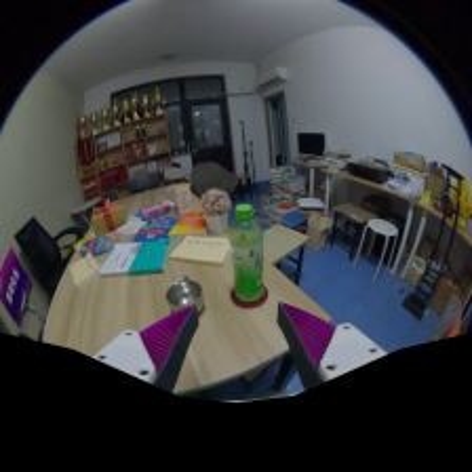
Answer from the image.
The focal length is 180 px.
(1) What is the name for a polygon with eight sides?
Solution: A polygon with eight sides is called an octagon.
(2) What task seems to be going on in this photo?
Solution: A two-jawed gripper seems to be getting ready to handle something on the table.
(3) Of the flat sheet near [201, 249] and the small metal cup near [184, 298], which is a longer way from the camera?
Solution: the flat sheet
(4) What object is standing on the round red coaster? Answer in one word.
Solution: Bottle
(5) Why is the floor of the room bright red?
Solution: The floor is not red; it is blue.
